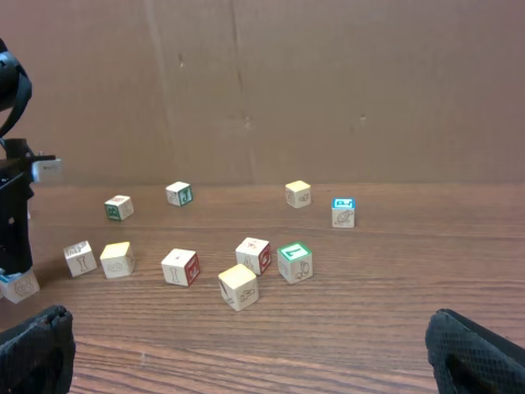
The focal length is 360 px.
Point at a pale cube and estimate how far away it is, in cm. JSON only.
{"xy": [116, 255], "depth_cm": 42.6}
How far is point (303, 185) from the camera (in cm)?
55.3
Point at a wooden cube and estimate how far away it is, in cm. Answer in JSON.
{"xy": [237, 278], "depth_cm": 36.3}
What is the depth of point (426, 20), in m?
0.50
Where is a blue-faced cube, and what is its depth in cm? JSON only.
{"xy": [342, 204], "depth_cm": 48.0}
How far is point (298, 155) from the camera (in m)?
0.62
